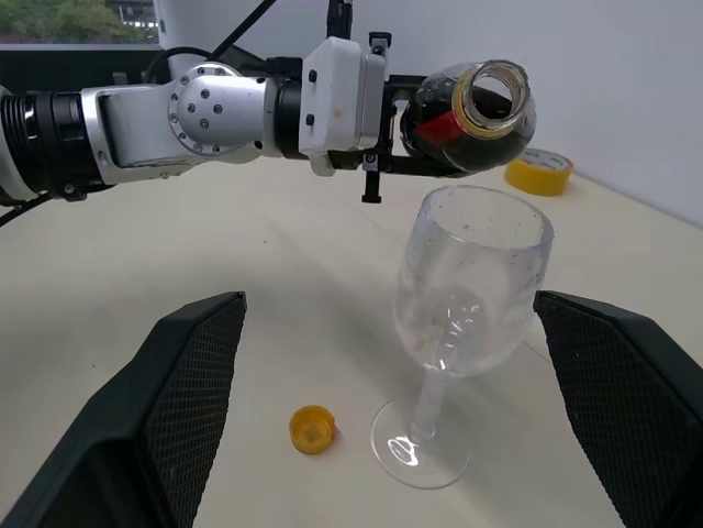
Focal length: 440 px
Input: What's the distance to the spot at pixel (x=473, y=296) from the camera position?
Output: About 209 mm
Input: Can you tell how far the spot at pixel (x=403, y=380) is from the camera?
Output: About 343 mm
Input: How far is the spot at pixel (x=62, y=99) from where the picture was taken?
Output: About 262 mm
